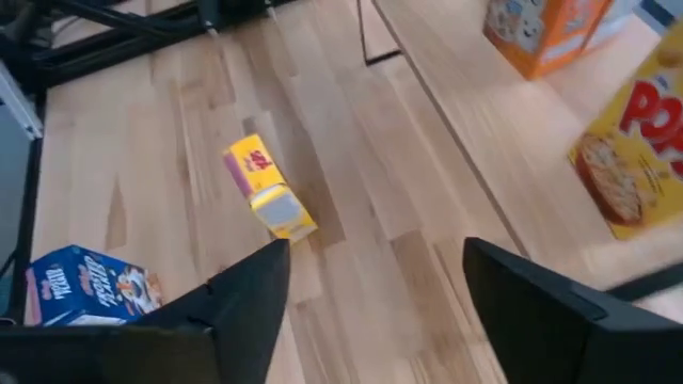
Q1. Between saying the orange box at 539,30 is on the photo's right and saying it is on the photo's left, which is the mistake, the first or the second?
A1. the second

Q2. In standard image coordinates, is the x value of the yellow cereal box at 626,153 less than half the image width?
A2. no

